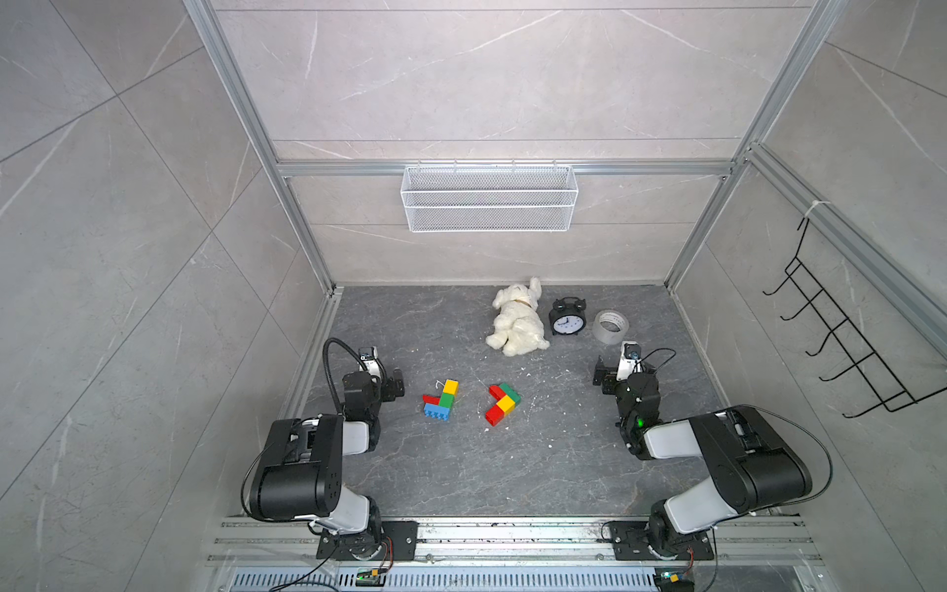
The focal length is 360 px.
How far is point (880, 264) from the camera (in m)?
0.600
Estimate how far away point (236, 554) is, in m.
0.743
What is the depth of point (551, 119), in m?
0.856
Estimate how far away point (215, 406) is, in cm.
76.5
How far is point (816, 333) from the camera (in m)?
0.749
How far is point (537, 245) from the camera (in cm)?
116.2
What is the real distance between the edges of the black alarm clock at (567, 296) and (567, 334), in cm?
12.2
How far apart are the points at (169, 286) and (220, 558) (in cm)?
56.2
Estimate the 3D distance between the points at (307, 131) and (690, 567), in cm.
129.4
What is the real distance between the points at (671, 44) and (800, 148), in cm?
36.3
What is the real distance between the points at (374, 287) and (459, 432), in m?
0.595
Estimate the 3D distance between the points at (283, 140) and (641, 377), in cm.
101.1
